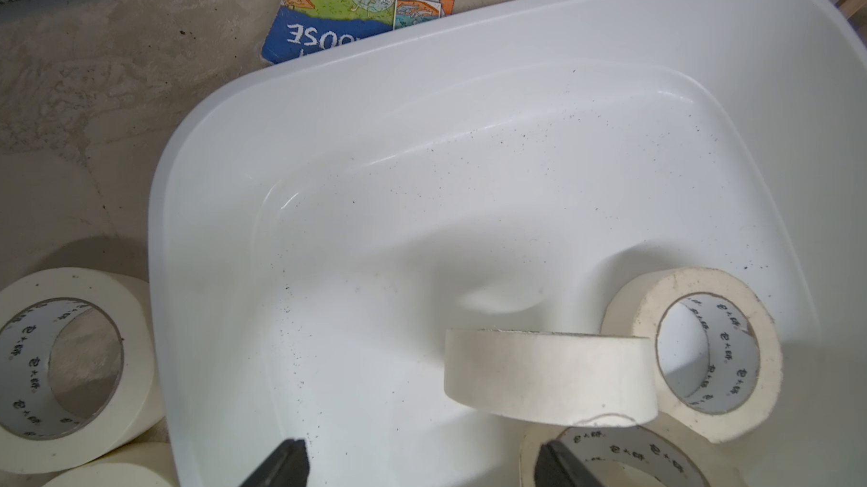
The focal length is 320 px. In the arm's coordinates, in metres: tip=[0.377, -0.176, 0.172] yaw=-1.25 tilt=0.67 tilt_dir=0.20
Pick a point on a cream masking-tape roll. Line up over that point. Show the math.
Cream masking-tape roll: pixel (662, 448)
Spot straight below the gripper: (412, 390)
Gap right in the image: about 0.149 m
Gap up in the image: about -0.027 m
Image right, in the arm's axes = (cos(yaw), sin(yaw)) = (cos(-1.25), sin(-1.25)) = (0.315, -0.949)
Image up, in the arm's axes = (-sin(yaw), cos(yaw)) = (0.949, 0.315)
Move = gap right * image right + gap up * image up = 0.149 * (0.315, -0.949) + (-0.027) * (0.949, 0.315) = (0.021, -0.150) m
Target = tip + move = (0.377, -0.176) + (0.021, -0.150) = (0.398, -0.326) m
Distance to move = sqrt(0.021^2 + (-0.150)^2) = 0.151 m
Lined up before moving (within 0.02 m)? 0.151 >= 0.02, so no
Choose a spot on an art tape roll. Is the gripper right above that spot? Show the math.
Art tape roll: pixel (61, 443)
Spot straight below the gripper: (412, 390)
Gap right in the image: about -0.207 m
Gap up in the image: about -0.022 m
Image right, in the arm's axes = (cos(yaw), sin(yaw)) = (cos(-1.25), sin(-1.25)) = (0.315, -0.949)
Image up, in the arm's axes = (-sin(yaw), cos(yaw)) = (0.949, 0.315)
Move = gap right * image right + gap up * image up = -0.207 * (0.315, -0.949) + (-0.022) * (0.949, 0.315) = (-0.086, 0.190) m
Target = tip + move = (0.377, -0.176) + (-0.086, 0.190) = (0.291, 0.014) m
Distance to move = sqrt((-0.086)^2 + 0.190^2) = 0.209 m
Lined up (within 0.02 m)? 0.209 >= 0.02, so no
